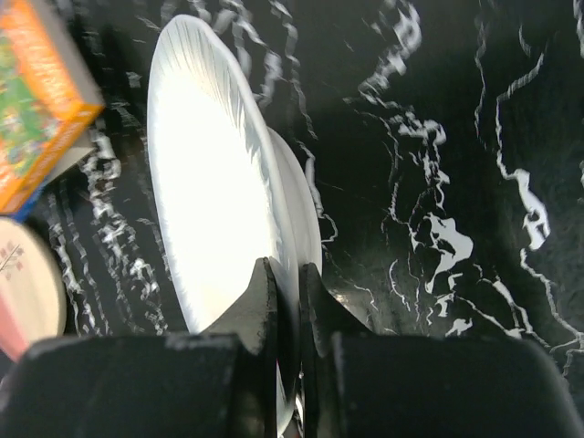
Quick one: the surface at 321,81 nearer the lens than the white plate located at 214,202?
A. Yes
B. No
B
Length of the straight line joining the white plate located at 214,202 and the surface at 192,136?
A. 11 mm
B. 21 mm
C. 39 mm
C
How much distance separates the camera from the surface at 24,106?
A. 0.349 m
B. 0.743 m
A
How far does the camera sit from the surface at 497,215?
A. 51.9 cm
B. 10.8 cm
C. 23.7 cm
C
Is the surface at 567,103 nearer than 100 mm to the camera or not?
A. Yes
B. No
B
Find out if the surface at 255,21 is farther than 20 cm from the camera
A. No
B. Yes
B
